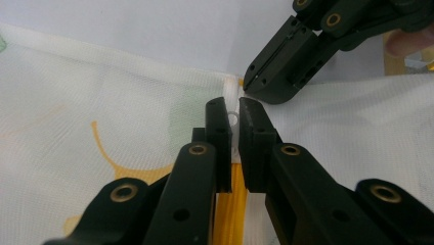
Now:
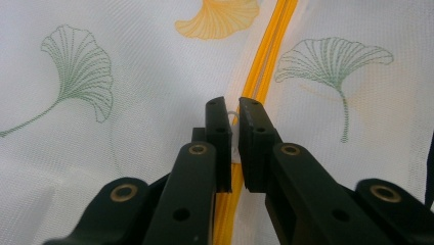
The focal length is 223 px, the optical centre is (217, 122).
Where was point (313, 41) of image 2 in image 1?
hidden
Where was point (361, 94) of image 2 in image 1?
out of view
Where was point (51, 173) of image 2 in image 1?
out of view
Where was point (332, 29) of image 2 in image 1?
hidden
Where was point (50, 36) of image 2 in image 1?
out of view
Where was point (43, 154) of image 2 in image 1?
out of view
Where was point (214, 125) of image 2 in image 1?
on the gripper
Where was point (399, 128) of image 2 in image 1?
out of view
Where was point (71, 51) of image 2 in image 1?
out of view
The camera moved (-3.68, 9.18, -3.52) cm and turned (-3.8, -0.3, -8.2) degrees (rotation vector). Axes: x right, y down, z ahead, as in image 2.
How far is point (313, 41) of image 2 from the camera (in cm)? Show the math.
Same point in image 1: hidden, so can't triangulate
Estimated depth ≈ 13.5 cm
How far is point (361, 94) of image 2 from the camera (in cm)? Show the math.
Same point in image 1: out of view, so can't triangulate
Estimated depth ≈ 12.8 cm
